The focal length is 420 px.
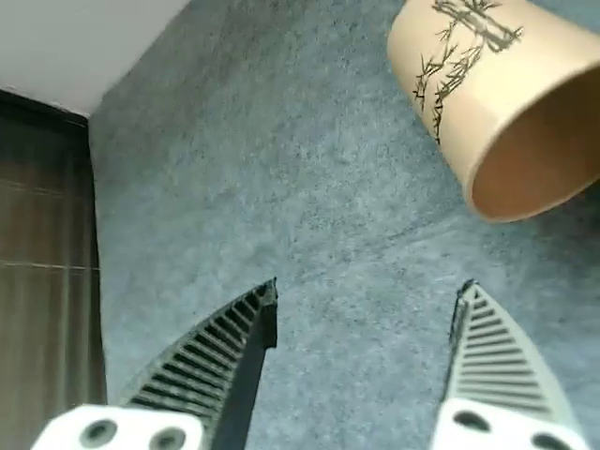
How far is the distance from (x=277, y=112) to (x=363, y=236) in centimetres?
11.8

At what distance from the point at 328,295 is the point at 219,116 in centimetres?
18.0

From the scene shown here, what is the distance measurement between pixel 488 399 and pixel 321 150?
20.8 centimetres

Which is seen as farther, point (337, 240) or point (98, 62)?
point (98, 62)

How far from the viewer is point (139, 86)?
442mm

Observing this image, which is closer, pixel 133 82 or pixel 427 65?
pixel 427 65

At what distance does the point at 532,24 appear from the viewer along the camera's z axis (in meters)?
0.137

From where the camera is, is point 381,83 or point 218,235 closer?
point 381,83

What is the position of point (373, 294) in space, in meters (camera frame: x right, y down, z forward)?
(0.041, 0.038, 0.233)

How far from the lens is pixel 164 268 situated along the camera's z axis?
37.1 centimetres

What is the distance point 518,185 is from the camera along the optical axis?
0.179 metres

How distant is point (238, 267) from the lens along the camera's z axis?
308 millimetres

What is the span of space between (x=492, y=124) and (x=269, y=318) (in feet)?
0.298

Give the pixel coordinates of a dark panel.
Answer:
(42,263)

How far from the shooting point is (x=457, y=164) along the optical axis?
0.496 ft

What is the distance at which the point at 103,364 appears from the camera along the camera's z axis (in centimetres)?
42.3

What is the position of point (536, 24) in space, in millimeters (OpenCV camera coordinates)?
(77, -64, 136)

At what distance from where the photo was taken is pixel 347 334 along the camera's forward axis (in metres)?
0.240
